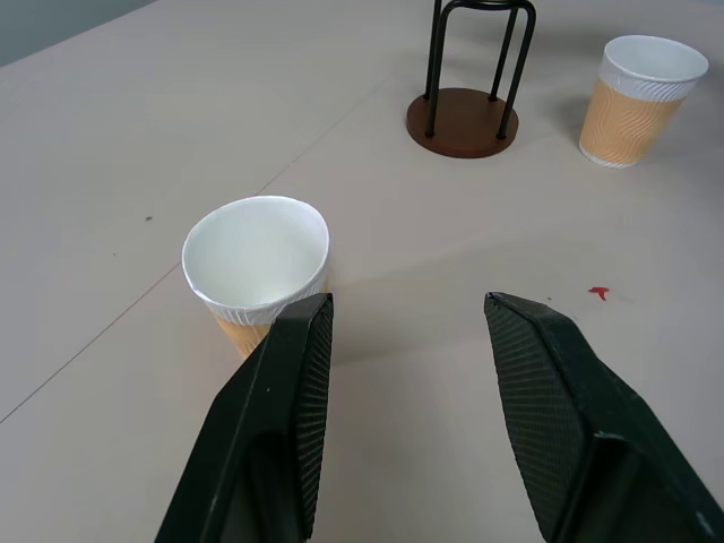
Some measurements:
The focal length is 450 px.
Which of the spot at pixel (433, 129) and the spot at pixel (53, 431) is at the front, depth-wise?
spot at pixel (53, 431)
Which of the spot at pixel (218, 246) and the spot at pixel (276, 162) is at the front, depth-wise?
spot at pixel (218, 246)
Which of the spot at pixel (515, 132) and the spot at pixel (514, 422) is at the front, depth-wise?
spot at pixel (514, 422)
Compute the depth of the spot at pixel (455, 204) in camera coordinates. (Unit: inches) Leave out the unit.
13.7
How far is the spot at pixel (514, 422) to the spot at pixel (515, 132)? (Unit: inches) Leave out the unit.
14.3
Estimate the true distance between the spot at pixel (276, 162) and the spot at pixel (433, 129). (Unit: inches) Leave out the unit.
5.5
